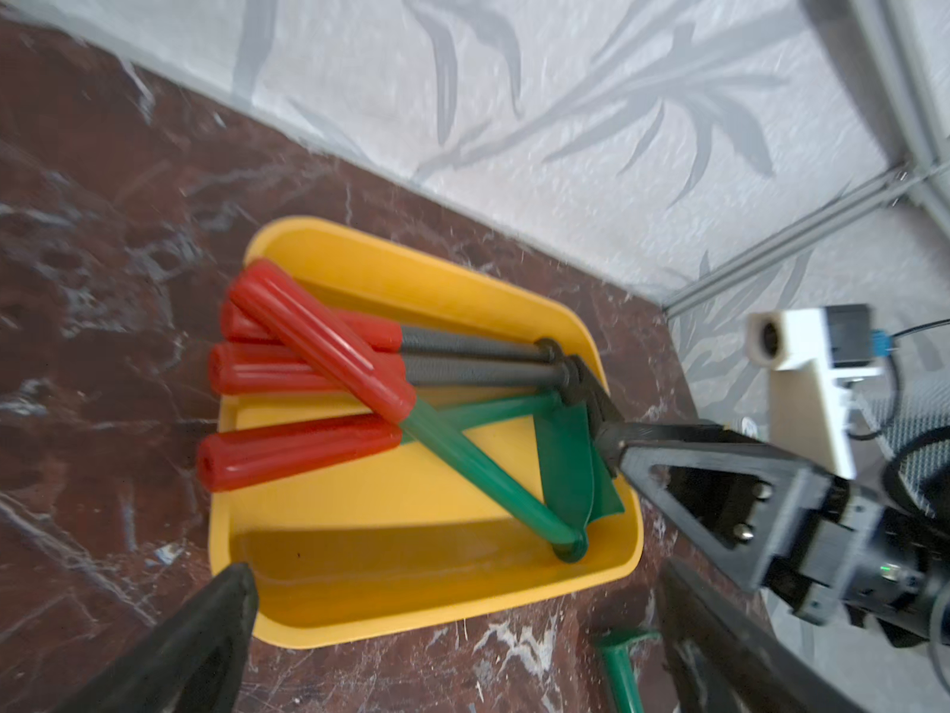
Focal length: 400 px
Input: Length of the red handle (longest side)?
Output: I make the red handle about 11.3 cm.
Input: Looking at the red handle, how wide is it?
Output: Close to 2.7 cm.
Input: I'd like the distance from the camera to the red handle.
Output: I'd estimate 21.2 cm.
